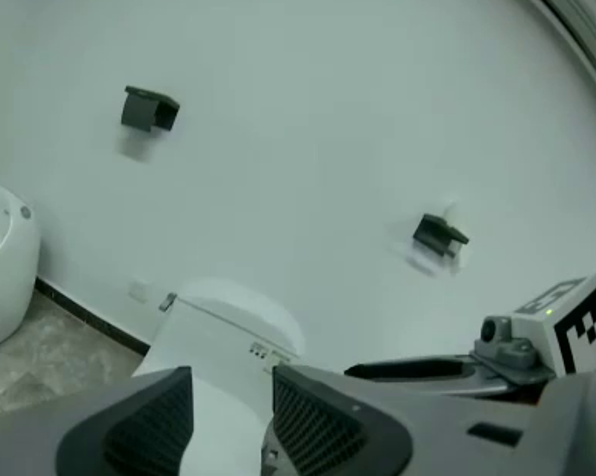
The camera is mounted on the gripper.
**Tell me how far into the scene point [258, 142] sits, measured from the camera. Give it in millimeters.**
about 768 millimetres

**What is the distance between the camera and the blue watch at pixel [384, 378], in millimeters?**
not in frame

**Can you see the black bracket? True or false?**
true

